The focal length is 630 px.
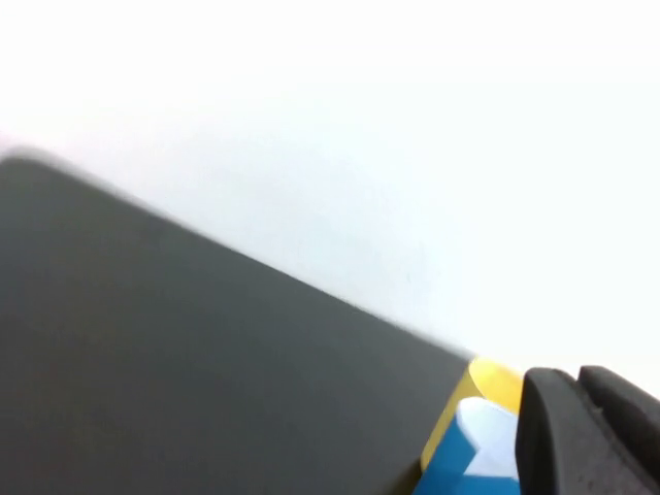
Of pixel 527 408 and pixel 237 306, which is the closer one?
pixel 527 408

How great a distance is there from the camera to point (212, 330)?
48.7cm

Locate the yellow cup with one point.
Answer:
(495, 384)

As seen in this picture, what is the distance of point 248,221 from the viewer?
611 millimetres

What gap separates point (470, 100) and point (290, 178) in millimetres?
180

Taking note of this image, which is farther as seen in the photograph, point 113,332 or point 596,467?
point 113,332

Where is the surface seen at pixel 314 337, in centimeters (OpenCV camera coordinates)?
(-1.6, 7.7, 56.8)

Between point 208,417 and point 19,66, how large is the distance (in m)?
0.359

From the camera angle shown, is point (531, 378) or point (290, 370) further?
point (290, 370)

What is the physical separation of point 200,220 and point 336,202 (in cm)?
13.3

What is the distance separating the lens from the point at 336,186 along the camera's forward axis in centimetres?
59.9

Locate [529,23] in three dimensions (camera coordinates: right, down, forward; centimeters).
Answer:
(17.0, -19.8, 54.5)

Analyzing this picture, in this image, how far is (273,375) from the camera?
0.479 m

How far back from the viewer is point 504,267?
64.3cm

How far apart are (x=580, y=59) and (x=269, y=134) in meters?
0.284

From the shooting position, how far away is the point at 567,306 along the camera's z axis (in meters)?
0.667

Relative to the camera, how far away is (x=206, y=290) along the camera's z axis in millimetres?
536

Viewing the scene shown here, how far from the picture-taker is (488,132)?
583mm
